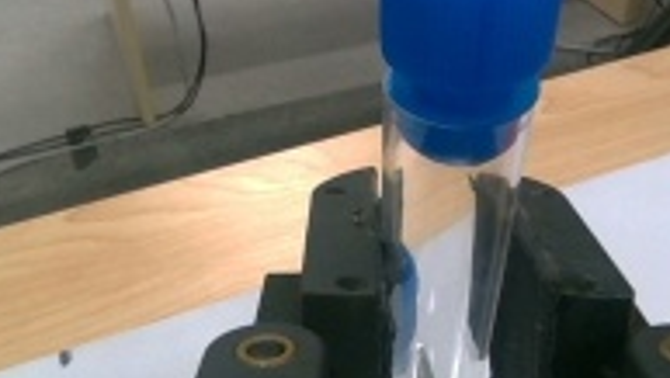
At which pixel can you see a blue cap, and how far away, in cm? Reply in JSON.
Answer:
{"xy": [473, 157], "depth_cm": 7.5}

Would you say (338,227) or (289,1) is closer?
(338,227)

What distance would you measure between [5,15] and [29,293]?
1.944 m

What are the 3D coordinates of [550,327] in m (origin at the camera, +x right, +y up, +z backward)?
(0.023, -0.015, -0.078)

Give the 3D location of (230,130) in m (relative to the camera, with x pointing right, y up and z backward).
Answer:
(-0.213, 0.120, -1.566)

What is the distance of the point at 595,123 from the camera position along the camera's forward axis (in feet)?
1.286

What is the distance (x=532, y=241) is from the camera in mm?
87

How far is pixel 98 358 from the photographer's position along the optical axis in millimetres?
258

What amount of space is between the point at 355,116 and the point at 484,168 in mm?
1514

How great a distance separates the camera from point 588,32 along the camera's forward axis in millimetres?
1791

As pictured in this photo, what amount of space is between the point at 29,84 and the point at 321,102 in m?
0.682

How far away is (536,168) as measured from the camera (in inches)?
14.26

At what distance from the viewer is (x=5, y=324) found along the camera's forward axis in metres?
0.298

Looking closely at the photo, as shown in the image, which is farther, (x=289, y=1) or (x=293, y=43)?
(x=289, y=1)

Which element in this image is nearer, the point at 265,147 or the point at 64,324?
the point at 64,324

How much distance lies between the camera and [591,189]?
31.8 cm

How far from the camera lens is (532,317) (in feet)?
0.268

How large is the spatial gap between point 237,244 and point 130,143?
1.269 metres
